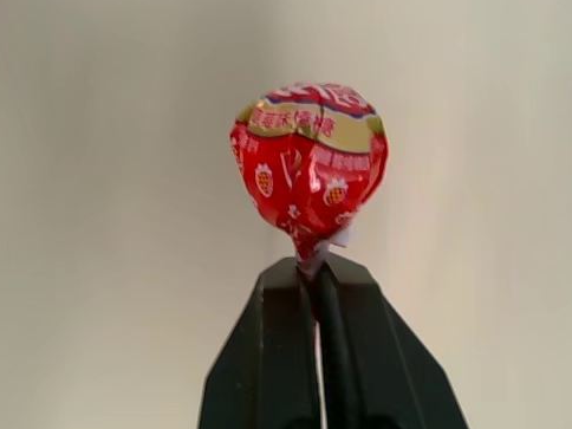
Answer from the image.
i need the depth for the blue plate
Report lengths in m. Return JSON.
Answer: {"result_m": null}
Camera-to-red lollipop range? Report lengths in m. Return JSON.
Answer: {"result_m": 0.081}
